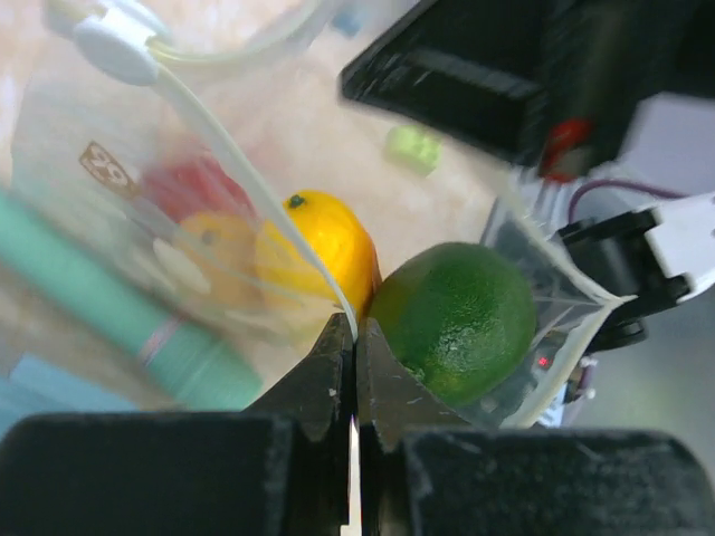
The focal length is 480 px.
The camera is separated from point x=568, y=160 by 134 mm.
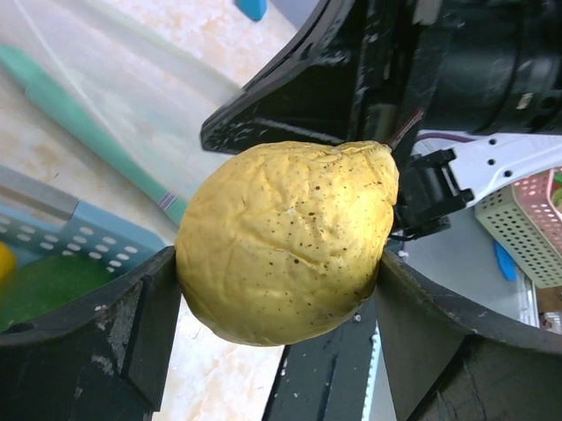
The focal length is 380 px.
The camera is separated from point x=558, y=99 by 151 mm.
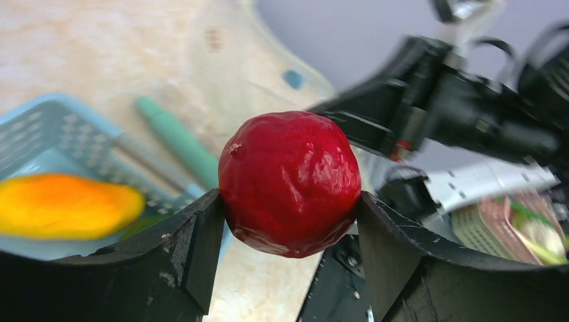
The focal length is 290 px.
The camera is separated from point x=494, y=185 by 439 mm.
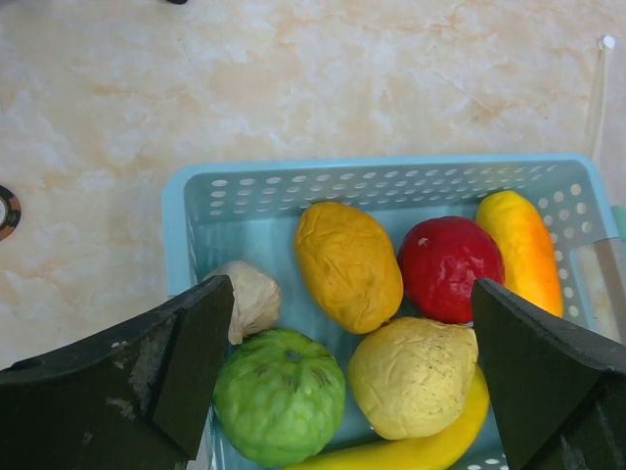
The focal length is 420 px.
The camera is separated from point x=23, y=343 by 258 mm.
